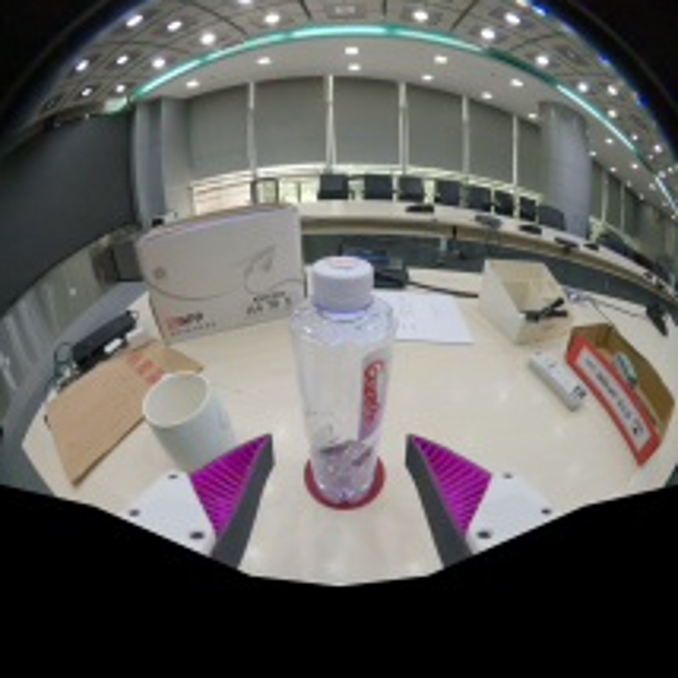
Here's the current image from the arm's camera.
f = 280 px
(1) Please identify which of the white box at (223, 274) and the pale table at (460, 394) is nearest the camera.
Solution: the pale table
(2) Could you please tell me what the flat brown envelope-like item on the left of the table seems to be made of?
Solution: Brown paper
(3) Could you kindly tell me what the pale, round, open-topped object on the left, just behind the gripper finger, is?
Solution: It is a white cup.
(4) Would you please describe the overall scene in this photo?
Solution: This is a wide-angle view of a large meeting room with dark chairs, grey window coverings and many ceiling lights. In the foreground, two gripper fingers reach over a pale table holding various items, including boxes and papers. A long curved table runs across the background.
